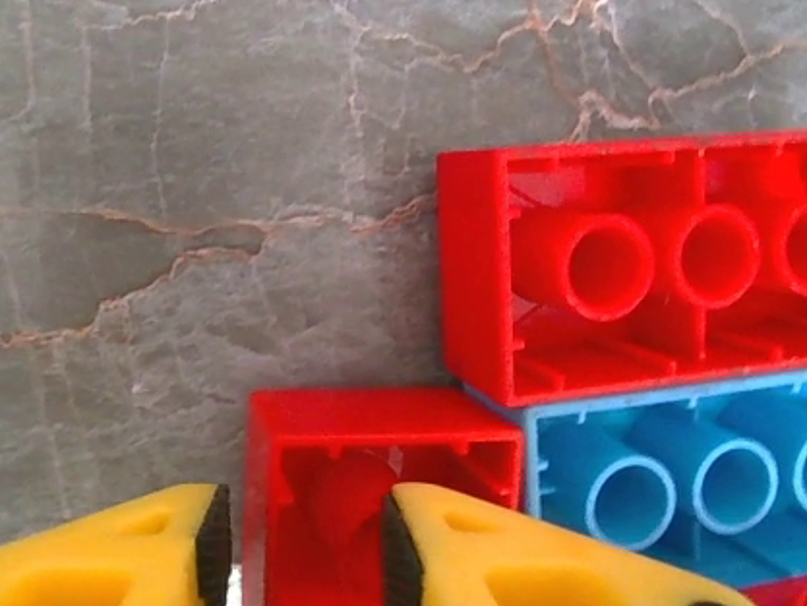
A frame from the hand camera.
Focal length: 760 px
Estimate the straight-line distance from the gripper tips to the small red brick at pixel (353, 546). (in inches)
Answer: Looks like 0.3 in.
